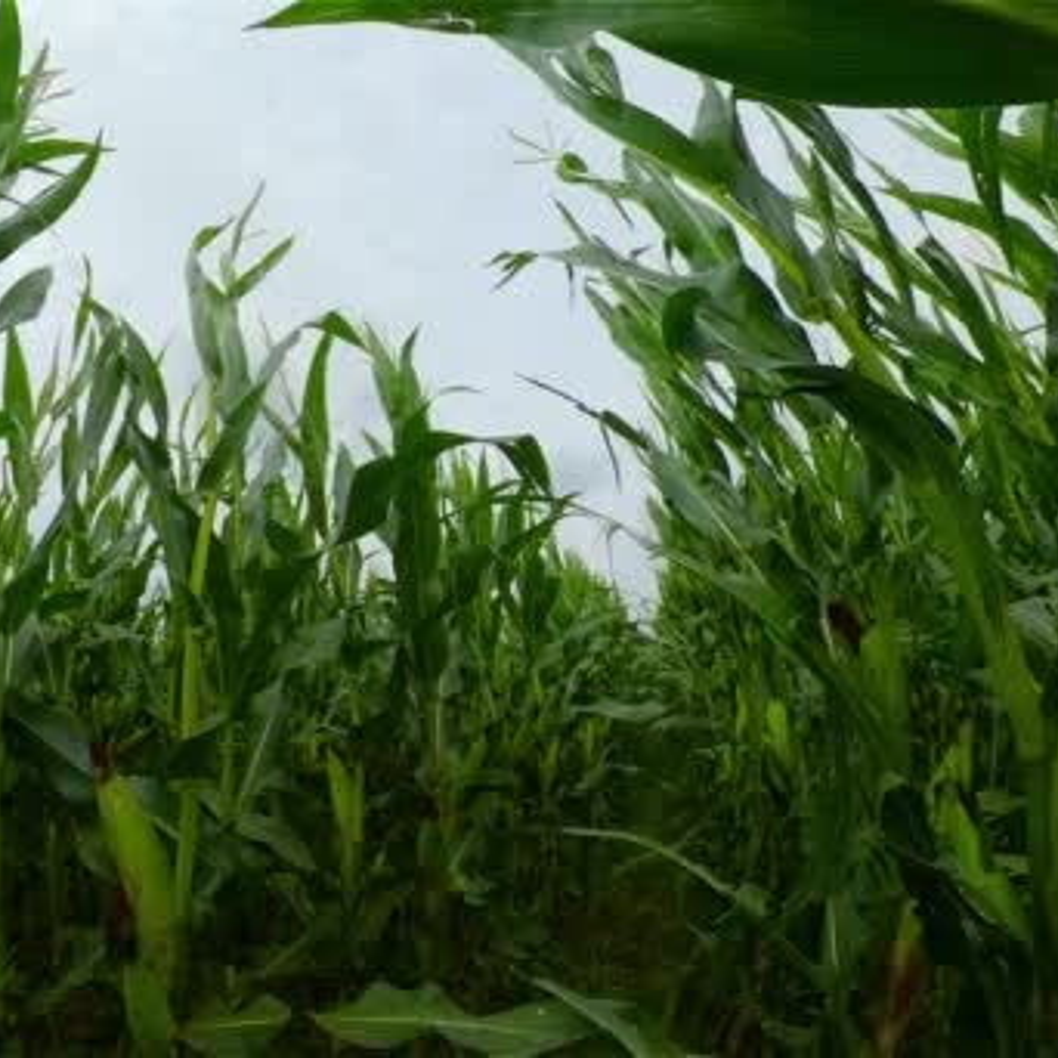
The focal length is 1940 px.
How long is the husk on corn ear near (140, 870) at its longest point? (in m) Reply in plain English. I'd guess 0.26 m.
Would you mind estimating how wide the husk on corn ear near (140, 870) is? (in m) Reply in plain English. About 0.06 m, judging by the image.
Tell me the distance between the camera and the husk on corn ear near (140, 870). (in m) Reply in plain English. Maybe 2.42 m.
